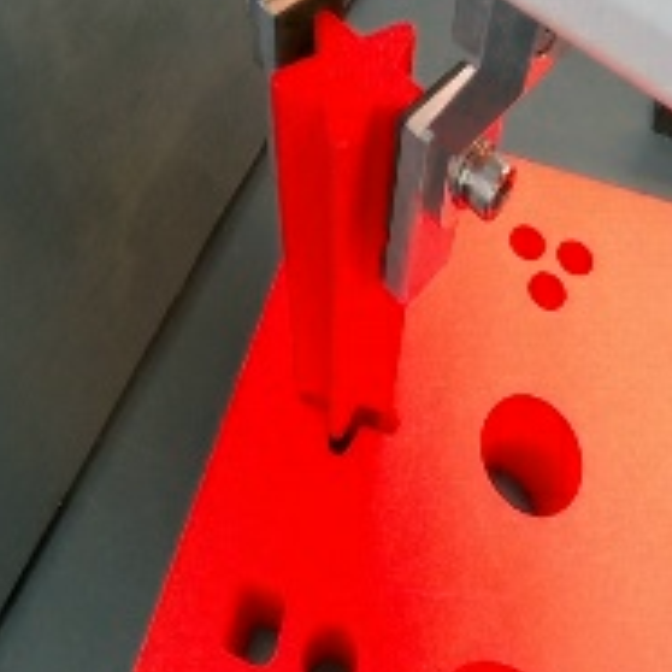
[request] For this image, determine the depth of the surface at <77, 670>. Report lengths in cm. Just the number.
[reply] 21.5
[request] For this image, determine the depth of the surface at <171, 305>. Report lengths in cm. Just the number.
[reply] 28.7
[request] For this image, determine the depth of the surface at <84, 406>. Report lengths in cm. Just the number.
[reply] 24.8
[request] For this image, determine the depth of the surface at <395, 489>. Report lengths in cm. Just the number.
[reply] 19.7
